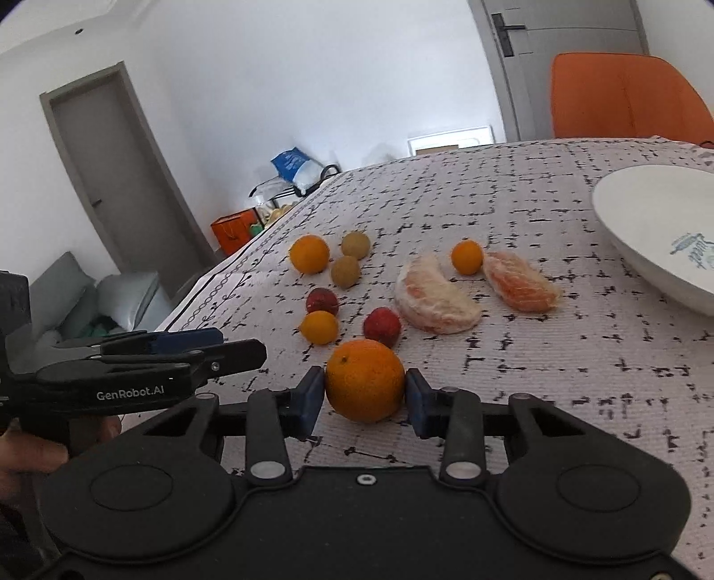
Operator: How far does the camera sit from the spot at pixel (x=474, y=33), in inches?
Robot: The camera is 46.1 inches from the spot at pixel (x=474, y=33).
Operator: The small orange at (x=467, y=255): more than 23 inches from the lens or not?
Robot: no
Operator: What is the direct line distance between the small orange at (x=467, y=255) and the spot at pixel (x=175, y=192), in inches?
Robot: approx 106.9 inches
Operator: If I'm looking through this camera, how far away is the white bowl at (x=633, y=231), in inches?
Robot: Approximately 7.4 inches.
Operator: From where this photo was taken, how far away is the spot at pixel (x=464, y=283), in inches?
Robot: About 9.2 inches from the camera.
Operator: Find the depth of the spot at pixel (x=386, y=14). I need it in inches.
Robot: Depth: 49.0 inches.
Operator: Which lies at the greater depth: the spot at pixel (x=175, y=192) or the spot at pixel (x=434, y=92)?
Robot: Looks like the spot at pixel (x=175, y=192).
